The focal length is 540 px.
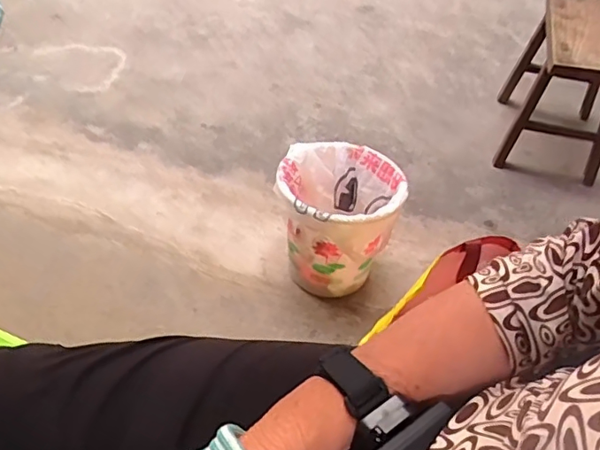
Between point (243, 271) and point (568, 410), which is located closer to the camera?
point (568, 410)

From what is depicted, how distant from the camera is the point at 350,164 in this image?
1021mm

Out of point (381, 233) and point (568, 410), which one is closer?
point (568, 410)

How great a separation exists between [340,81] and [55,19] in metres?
0.960

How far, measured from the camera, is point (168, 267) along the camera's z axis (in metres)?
1.079

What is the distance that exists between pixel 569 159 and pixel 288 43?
2.861 ft

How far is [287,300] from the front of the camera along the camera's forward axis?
1032mm

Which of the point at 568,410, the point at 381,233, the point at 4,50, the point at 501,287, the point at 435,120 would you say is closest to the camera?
the point at 568,410

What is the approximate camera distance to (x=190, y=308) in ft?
3.279

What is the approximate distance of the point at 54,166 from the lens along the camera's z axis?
1311 mm

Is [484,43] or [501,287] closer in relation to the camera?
[501,287]

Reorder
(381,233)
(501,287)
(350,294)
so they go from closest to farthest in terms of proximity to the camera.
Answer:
(501,287), (381,233), (350,294)

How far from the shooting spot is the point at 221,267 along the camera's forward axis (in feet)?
3.564

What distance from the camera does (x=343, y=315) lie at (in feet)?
3.312

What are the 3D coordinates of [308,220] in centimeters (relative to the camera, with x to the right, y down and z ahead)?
(1.4, -0.6, 88.7)

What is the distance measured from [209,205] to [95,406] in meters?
0.876

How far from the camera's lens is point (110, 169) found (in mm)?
1303

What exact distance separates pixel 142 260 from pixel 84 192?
0.898ft

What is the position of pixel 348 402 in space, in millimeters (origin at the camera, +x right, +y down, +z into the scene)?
(29, 105, 308)

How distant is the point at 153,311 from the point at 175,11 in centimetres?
118.6

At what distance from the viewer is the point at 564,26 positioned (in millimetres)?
1094

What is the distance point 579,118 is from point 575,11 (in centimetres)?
36.3

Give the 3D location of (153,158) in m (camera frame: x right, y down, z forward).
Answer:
(-0.357, -0.160, 1.333)
